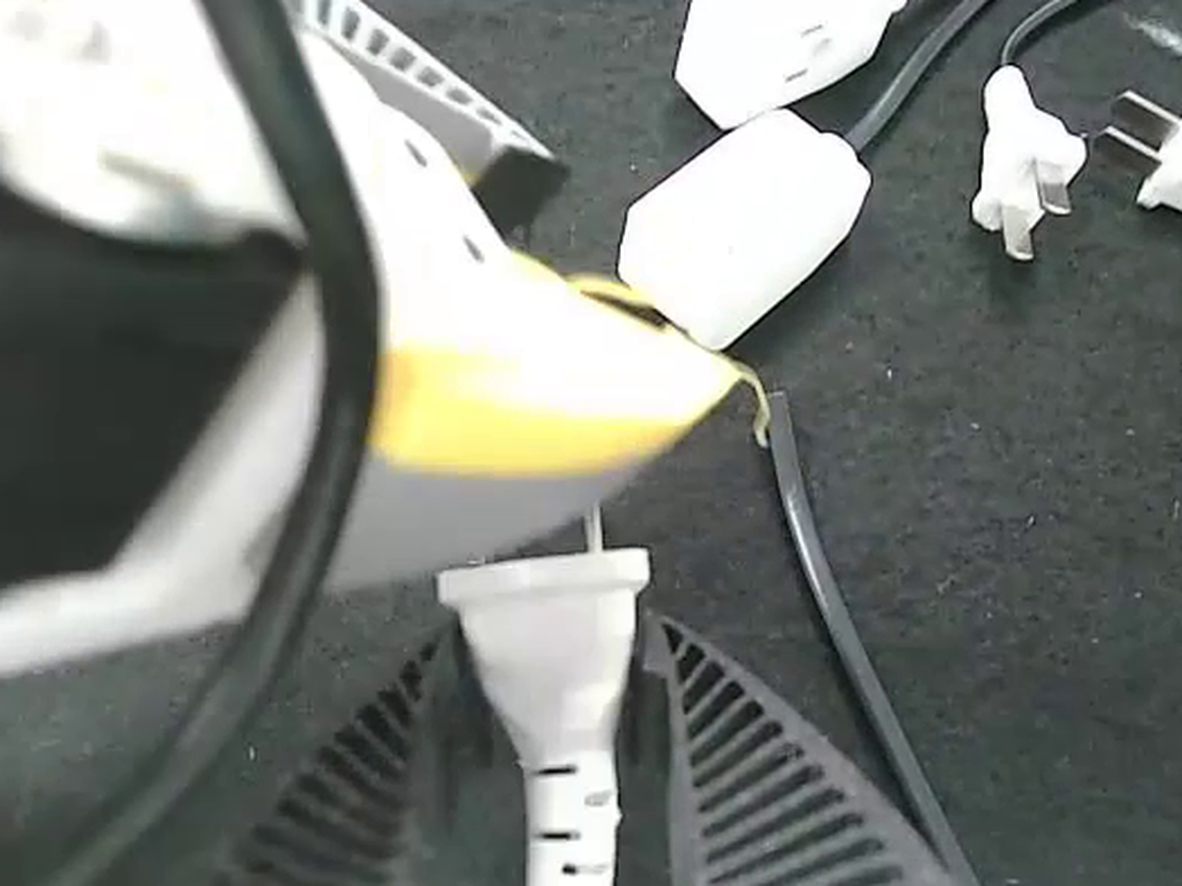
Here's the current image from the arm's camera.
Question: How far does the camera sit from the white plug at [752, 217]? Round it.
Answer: Its depth is about 0.20 m.

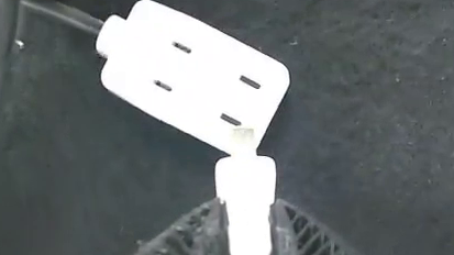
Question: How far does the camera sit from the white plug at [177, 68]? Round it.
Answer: Its depth is about 0.14 m.

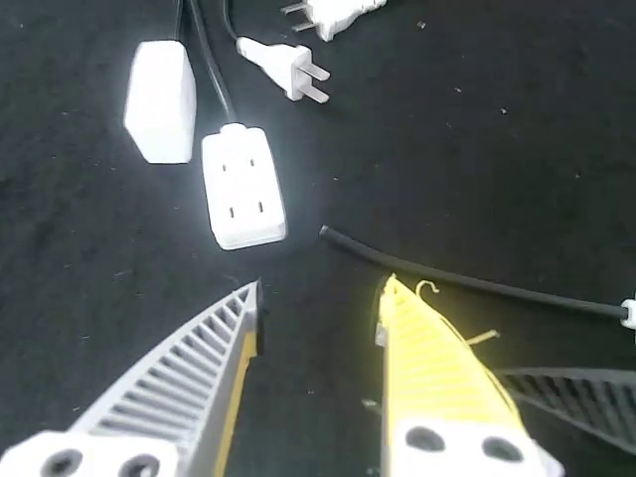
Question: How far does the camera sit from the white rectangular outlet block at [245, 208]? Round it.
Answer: Its depth is about 0.18 m.

